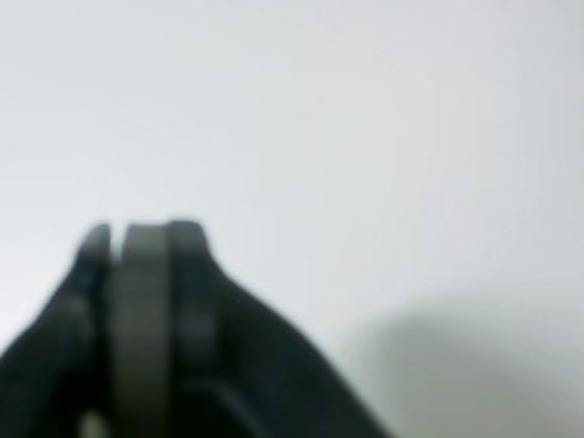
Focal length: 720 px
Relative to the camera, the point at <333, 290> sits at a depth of 178 mm.
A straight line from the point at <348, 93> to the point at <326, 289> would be 51 mm long.
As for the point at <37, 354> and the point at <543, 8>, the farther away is the point at <543, 8>.
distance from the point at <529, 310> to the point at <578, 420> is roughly 26 mm
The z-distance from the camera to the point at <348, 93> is 194 mm.
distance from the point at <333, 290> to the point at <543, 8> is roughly 84 mm
